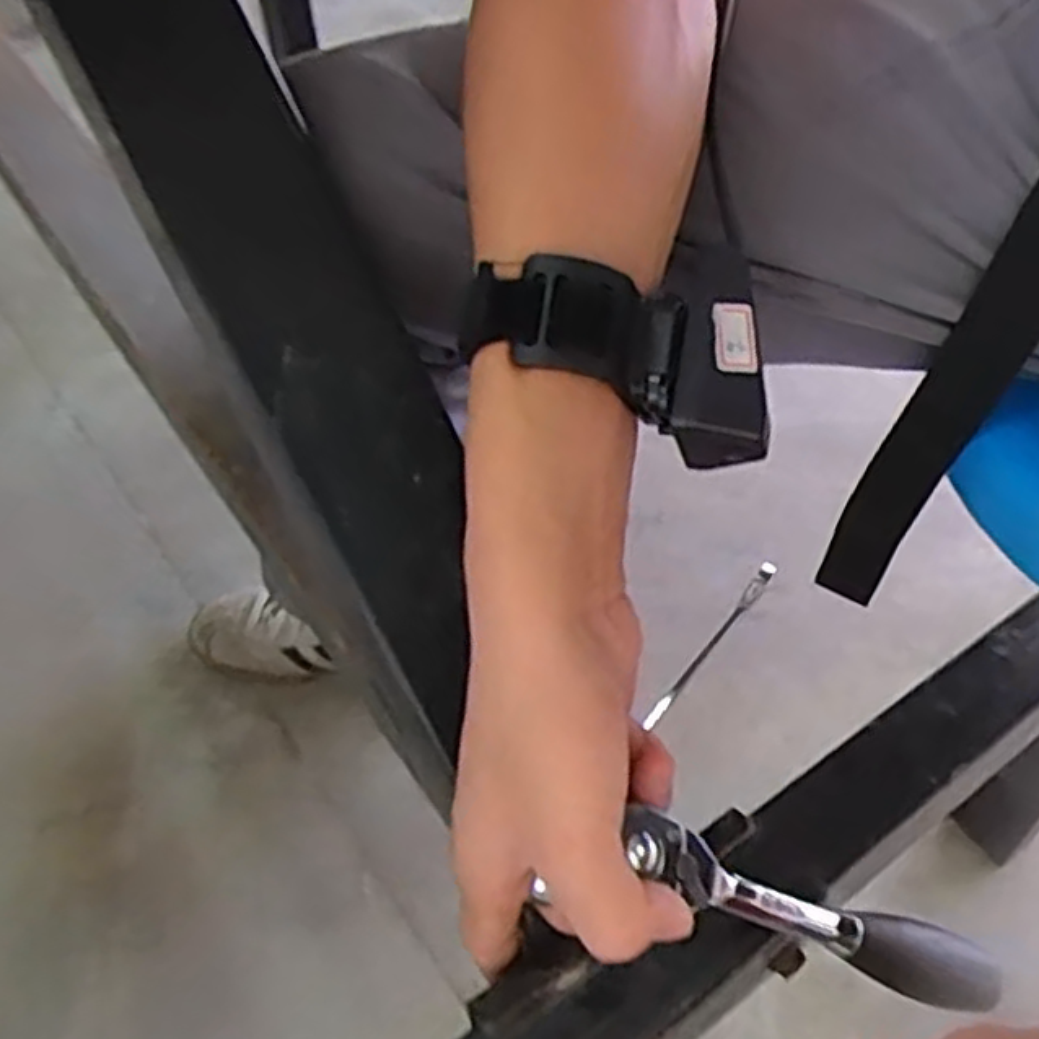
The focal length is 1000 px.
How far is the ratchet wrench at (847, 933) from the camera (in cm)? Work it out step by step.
Edge pixels: (624, 835), (1003, 993)
Physical size across the line of sight ≈ 14.5 cm
Apparent size = √((1003 − 624)² + (993 − 835)²) = 411 px
Distance from the camera = focal length × physical size / apparent size = 1000 × 14.5 / 411 = 35.3 cm
